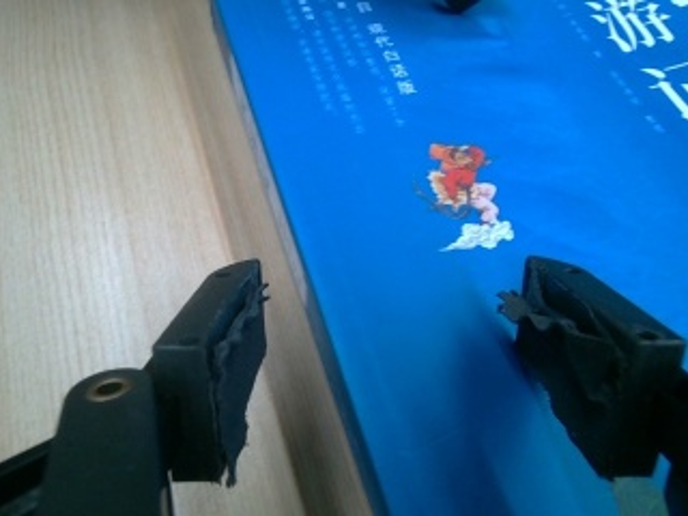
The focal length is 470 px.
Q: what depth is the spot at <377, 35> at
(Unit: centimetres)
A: about 15.3 centimetres
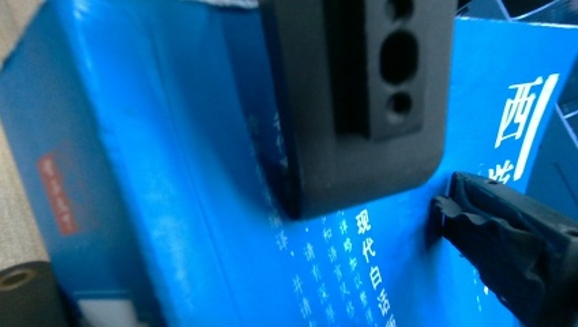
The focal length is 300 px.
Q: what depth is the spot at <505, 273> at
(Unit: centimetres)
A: about 7.0 centimetres
